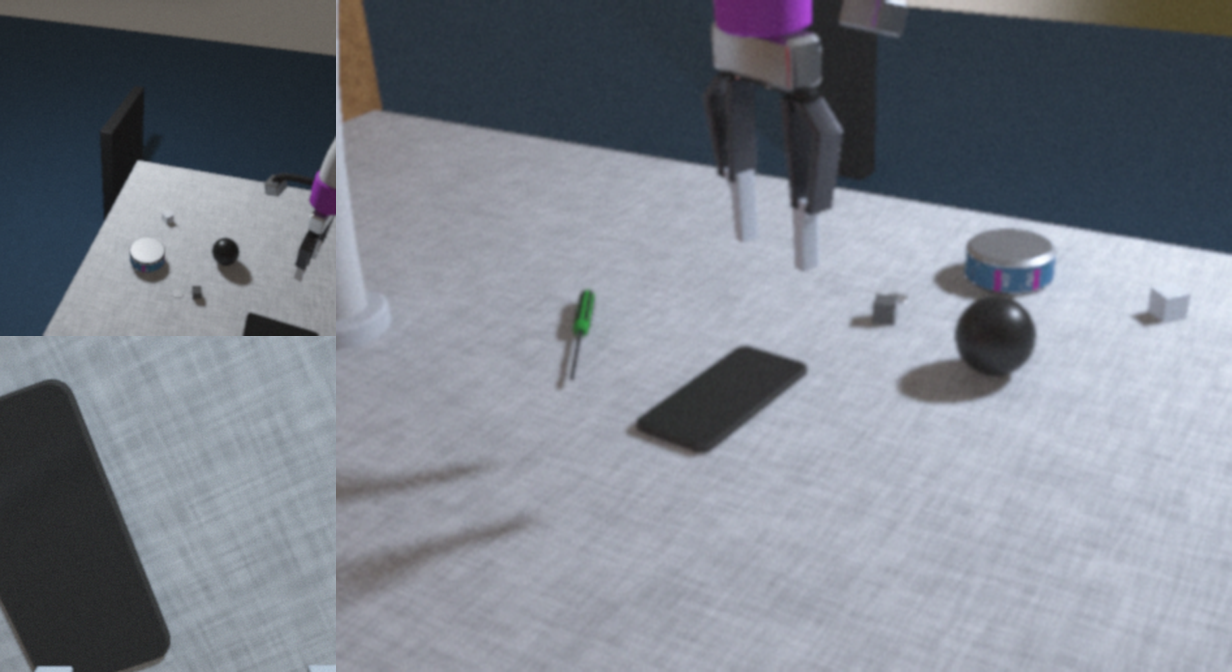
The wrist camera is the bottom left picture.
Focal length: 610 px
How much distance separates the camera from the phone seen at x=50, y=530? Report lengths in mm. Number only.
294

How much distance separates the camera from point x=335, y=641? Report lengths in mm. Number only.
318

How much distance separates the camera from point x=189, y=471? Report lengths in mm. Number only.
295

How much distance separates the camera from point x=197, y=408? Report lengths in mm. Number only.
287

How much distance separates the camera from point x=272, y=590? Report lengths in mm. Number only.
311

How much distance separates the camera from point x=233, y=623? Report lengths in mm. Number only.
316

